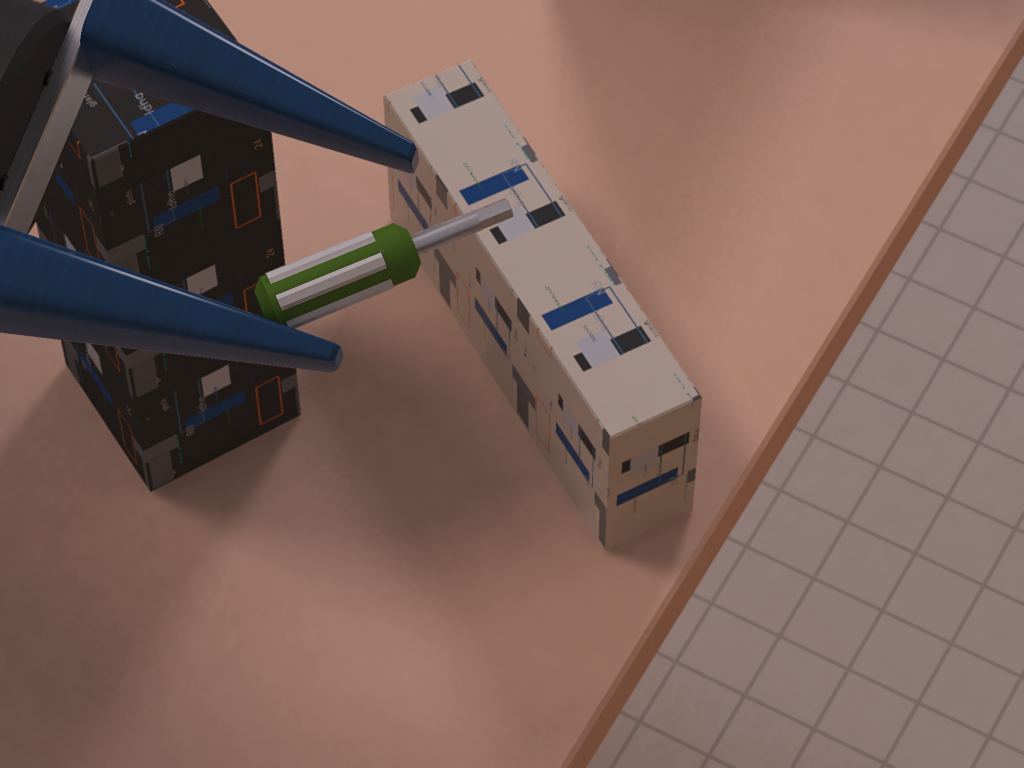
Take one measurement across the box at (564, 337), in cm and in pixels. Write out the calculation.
True size ≈ 19.8 cm
Opposite edges: (404, 87), (679, 515)
Size in pixels = √((679 - 404)² + (515 - 87)²) = 509 px
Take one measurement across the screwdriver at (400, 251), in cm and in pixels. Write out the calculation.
True size ≈ 7.7 cm
Opposite edges: (261, 308), (510, 207)
Size in pixels = √((510 - 261)² + (308 - 207)²) = 269 px
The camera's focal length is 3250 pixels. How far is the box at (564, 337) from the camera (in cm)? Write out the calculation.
Distance = focal length × true size / size in pixels = 3250 × 19.8 / 509 = 126.4 cm
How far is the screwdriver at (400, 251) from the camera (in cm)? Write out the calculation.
Distance = focal length × true size / size in pixels = 3250 × 7.7 / 269 = 93.0 cm
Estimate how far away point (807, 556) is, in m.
2.076
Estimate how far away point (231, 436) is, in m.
1.260
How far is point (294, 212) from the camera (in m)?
1.333
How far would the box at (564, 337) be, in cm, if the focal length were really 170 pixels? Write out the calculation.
Distance = focal length × true size / size in pixels = 170 × 19.8 / 509 = 6.6 cm
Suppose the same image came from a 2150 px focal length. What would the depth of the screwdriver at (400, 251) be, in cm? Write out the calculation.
Distance = focal length × true size / size in pixels = 2150 × 7.7 / 269 = 61.5 cm
